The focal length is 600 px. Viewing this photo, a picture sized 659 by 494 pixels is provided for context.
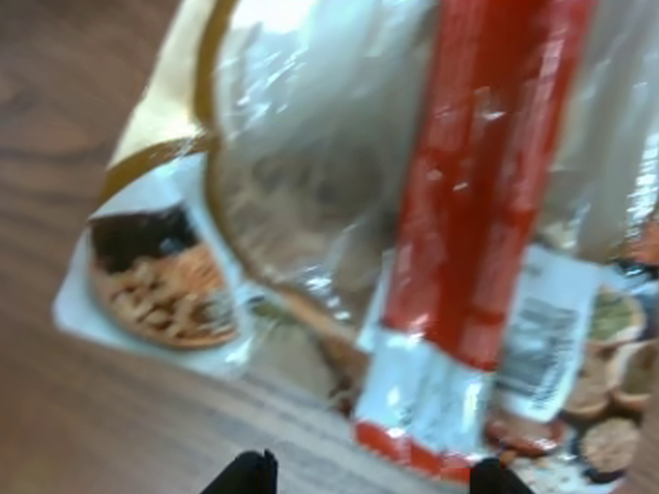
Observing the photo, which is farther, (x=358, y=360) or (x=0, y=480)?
(x=0, y=480)

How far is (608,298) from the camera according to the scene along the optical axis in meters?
0.125

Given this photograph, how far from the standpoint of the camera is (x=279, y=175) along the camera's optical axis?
14.4 centimetres

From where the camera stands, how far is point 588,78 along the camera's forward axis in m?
0.116

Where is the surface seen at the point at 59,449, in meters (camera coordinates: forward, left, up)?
(0.218, 0.096, -0.072)

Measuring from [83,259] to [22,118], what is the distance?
0.069 meters

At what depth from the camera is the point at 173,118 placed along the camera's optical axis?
0.154 m

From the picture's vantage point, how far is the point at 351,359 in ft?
0.481

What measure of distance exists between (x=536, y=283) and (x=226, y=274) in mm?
75

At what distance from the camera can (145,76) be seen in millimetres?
176

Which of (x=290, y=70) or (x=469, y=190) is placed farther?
(x=290, y=70)

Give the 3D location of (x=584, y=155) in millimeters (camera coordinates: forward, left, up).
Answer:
(119, -53, 19)

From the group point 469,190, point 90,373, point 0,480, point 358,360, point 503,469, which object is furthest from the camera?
point 0,480

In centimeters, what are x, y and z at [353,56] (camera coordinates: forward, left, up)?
(14.6, -0.6, 4.6)

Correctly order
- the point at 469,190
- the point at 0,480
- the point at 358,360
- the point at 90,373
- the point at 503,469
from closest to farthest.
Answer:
the point at 503,469 → the point at 469,190 → the point at 358,360 → the point at 90,373 → the point at 0,480

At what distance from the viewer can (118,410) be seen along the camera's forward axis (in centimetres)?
20.6

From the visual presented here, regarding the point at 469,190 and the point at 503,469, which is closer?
the point at 503,469

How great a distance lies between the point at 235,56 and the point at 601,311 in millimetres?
106

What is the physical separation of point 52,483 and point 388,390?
0.156m

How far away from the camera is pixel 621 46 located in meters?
0.115

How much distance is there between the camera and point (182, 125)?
0.155 meters

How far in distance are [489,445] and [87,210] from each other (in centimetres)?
13.9

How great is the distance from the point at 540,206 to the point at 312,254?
52mm
